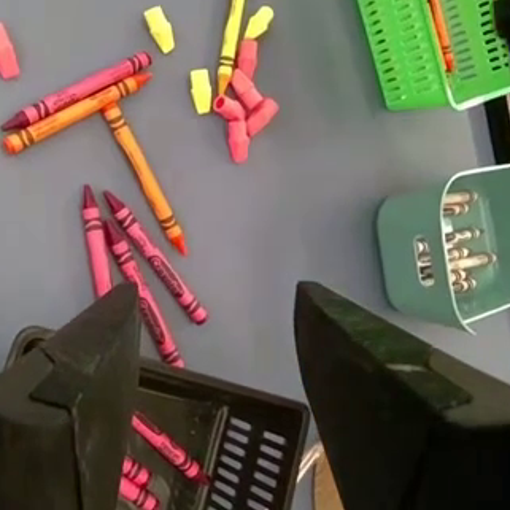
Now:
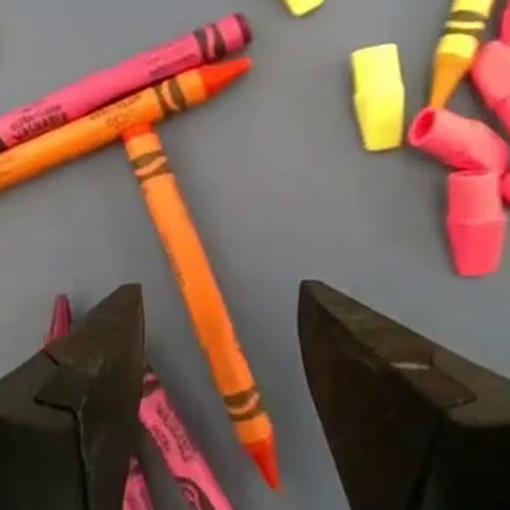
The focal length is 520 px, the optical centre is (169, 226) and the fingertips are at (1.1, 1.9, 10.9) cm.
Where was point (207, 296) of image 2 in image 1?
[151, 178]
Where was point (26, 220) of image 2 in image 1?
[60, 151]
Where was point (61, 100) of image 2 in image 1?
[75, 90]
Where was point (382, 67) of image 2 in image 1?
[201, 78]
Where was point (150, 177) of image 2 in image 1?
[120, 127]
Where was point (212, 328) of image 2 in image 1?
[152, 192]
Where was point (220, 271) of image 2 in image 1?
[153, 169]
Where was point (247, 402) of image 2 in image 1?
[170, 221]
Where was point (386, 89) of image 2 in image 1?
[204, 87]
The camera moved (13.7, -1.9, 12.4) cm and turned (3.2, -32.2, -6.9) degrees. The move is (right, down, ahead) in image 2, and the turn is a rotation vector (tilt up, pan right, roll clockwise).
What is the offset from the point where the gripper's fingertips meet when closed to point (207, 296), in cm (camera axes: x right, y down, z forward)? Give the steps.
Match in image 1: (151, 178)
Lens distortion: small
Without the rotation = (151, 178) rotated by (-3.2, 32.2, 6.9) degrees = (476, 220)
Parallax in x = 476 - 207 = 269 px
Pixels from centre = 476 - 169 = 307 px
Depth = (focal length · move right - pixels from centre · move ahead) / parallax = (520 · 13.7 - 307 · 12.4) / 269 = (7124 - 3806.8) / 269 = 3317.2 / 269 = 12.3 cm
Right of the camera = (x - centre x) · depth / focal length = (207 - 169) · 12.3 / 520 = 0.9 cm
Down from the camera = (y - centre y) · depth / focal length = (296 - 226) · 12.3 / 520 = 1.7 cm
Offset = (right, down, depth) - fingertips = (0.9, 1.7, 12.3) - (1.1, 1.9, 10.9) = (-0.2, -0.2, 1.4) cm
Is that point where the fingertips would close? maybe
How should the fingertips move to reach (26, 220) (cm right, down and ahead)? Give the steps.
Match in image 1: (60, 151)
Lens distortion: small
Without the rotation = (60, 151) rotated by (-3.2, 32.2, 6.9) degrees = (370, 184)
Parallax in x = 370 - 26 = 344 px
Pixels from centre = 370 - 169 = 201 px
Depth = (focal length · move right - pixels from centre · move ahead) / parallax = (520 · 13.7 - 201 · 12.4) / 344 = (7124 - 2492.4) / 344 = 4631.6 / 344 = 13.5 cm
Right of the camera = (x - centre x) · depth / focal length = (26 - 169) · 13.5 / 520 = -3.7 cm
Down from the camera = (y - centre y) · depth / focal length = (220 - 226) · 13.5 / 520 = -0.2 cm
Offset = (right, down, depth) - fingertips = (-3.7, -0.2, 13.5) - (1.1, 1.9, 10.9) = (-4.8, -2.1, 2.6) cm
Is that point where the fingertips would close? no
